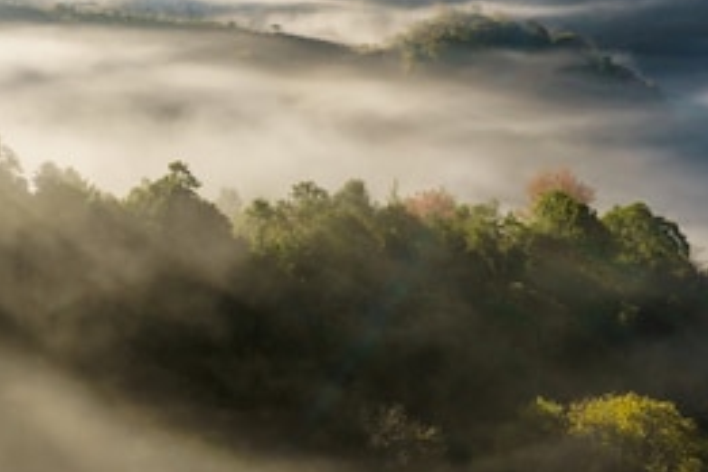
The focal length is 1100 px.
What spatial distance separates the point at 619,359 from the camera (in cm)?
7096

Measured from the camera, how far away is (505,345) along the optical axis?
214 feet

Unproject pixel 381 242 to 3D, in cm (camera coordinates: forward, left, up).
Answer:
(6570, -167, -42)

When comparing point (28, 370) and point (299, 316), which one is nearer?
point (28, 370)

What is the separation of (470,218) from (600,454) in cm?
2809

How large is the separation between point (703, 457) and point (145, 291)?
2963cm

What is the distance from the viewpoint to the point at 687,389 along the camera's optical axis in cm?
7046

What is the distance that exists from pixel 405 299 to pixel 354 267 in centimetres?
360

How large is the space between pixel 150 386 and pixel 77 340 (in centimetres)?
386

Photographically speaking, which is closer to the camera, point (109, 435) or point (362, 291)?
point (109, 435)

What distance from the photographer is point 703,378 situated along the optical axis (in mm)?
72800

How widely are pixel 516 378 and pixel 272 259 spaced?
16107 mm

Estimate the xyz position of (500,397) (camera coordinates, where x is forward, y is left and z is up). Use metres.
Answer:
(61.28, -8.24, -9.05)

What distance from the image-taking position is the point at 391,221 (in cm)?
6865

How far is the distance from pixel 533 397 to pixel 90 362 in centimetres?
2551

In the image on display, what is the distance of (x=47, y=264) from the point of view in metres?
51.0

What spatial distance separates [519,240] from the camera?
3110 inches

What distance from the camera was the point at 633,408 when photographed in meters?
55.1

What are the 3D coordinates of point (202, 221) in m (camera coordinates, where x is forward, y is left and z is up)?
(56.75, 7.74, 0.76)

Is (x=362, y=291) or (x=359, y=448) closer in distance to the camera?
(x=359, y=448)

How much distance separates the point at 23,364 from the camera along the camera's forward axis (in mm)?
47722
